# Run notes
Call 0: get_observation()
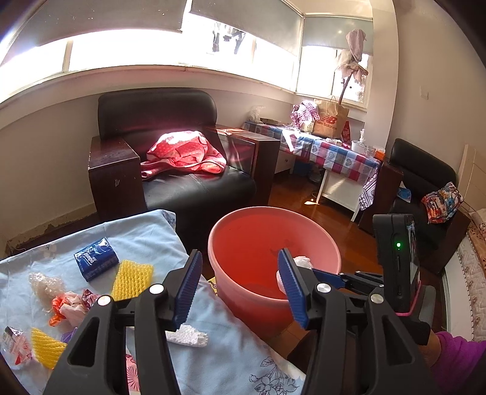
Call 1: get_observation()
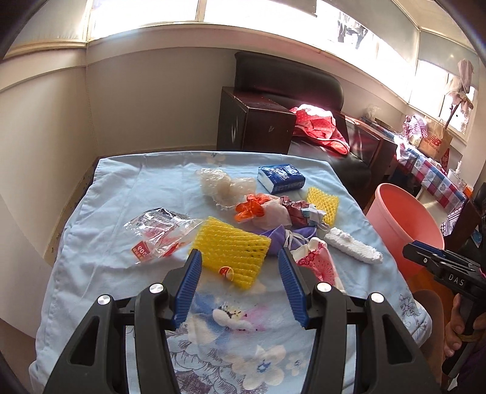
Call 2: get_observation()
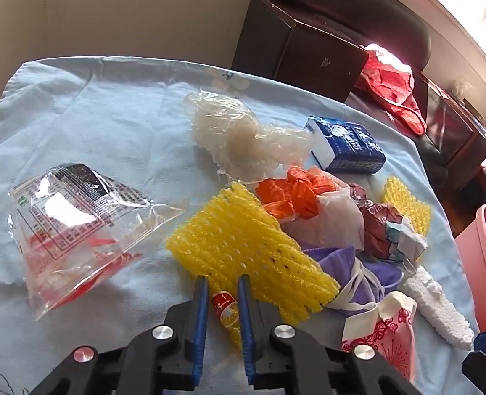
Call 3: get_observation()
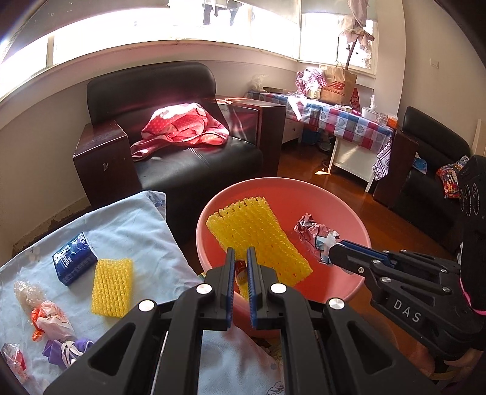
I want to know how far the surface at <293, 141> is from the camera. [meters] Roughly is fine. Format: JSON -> {"result_m": 1.87}
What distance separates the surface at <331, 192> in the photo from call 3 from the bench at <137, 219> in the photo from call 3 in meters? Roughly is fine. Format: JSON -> {"result_m": 1.24}
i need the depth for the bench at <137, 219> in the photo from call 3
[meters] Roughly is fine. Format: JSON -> {"result_m": 0.27}
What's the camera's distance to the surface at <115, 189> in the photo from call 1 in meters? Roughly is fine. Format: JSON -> {"result_m": 0.27}
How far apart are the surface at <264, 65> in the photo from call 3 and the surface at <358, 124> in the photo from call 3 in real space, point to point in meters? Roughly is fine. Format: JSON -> {"result_m": 1.10}
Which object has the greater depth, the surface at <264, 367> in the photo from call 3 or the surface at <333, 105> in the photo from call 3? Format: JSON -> {"result": "surface at <333, 105> in the photo from call 3"}
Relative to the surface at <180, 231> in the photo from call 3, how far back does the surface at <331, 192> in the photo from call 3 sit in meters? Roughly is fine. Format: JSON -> {"result_m": 0.48}
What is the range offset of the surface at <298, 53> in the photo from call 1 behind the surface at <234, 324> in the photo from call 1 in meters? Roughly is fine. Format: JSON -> {"result_m": 0.78}
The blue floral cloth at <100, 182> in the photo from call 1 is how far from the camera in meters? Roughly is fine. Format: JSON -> {"result_m": 0.26}
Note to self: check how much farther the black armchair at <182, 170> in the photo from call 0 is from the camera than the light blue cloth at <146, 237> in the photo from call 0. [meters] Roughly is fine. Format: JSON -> {"result_m": 0.56}
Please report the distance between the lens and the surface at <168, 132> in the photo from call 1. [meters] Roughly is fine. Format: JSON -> {"result_m": 1.19}
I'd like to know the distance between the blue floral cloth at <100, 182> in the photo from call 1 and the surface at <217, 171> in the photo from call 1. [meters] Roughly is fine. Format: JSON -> {"result_m": 0.22}
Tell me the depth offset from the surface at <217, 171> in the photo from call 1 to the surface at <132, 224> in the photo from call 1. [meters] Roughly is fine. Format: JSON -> {"result_m": -0.11}
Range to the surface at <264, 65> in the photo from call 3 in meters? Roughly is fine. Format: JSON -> {"result_m": 1.46}
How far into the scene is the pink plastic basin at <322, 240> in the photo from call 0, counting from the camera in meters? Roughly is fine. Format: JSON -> {"result_m": 0.34}
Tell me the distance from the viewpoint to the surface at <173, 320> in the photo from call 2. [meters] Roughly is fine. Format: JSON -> {"result_m": 0.08}
